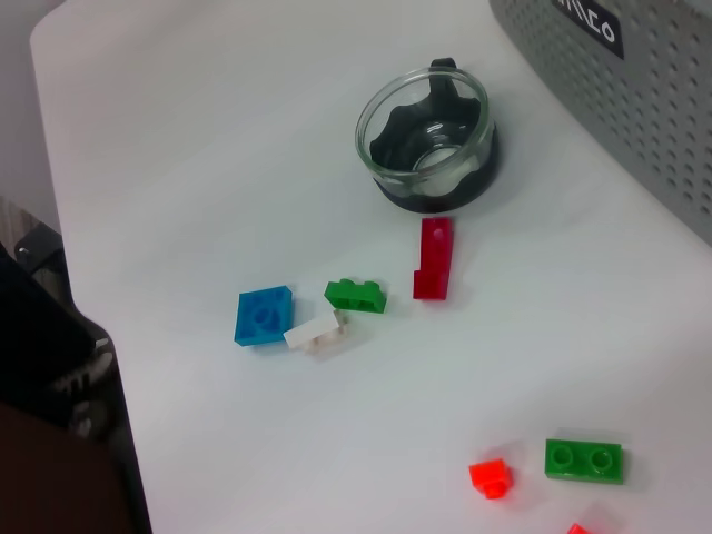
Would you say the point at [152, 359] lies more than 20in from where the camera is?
No

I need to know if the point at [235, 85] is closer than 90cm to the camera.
Yes

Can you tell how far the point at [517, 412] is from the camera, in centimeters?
32.1cm

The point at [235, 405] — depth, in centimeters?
38.8cm

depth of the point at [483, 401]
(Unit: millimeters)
330mm

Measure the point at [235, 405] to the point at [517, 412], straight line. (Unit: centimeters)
16.1cm

